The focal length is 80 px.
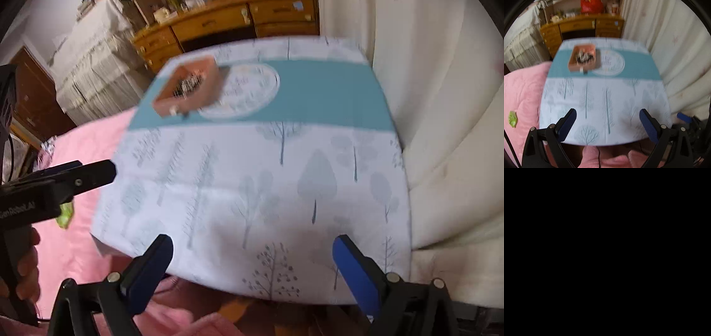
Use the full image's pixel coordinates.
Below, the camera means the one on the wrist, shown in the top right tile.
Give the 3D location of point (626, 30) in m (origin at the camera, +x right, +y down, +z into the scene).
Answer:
(0.225, -0.674, 0.748)

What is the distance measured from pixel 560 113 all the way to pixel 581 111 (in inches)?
3.85

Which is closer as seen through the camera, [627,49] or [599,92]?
[599,92]

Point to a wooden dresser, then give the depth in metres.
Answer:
[581,29], 0.805 metres

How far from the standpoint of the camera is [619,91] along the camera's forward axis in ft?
1.152

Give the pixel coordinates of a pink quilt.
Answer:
(520, 93)

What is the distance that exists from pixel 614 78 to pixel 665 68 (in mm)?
320

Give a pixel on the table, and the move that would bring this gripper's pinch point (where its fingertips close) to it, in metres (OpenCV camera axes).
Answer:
(607,100), offset (0.002, 0.020, 0.197)

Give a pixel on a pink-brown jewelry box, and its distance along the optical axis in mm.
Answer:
[583,58], 389 mm

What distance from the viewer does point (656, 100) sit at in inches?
13.64

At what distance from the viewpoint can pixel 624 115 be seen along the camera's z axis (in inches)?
12.05

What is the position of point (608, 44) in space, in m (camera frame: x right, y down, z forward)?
(0.012, -0.296, 0.494)

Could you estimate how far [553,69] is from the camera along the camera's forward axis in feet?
1.220

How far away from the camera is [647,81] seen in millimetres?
388

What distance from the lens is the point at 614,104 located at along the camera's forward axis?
1.060ft

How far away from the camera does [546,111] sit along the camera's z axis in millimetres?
274

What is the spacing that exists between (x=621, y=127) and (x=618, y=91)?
156 millimetres

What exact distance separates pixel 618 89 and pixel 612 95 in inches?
1.49

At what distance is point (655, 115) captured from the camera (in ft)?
1.028

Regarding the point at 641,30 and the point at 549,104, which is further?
the point at 641,30
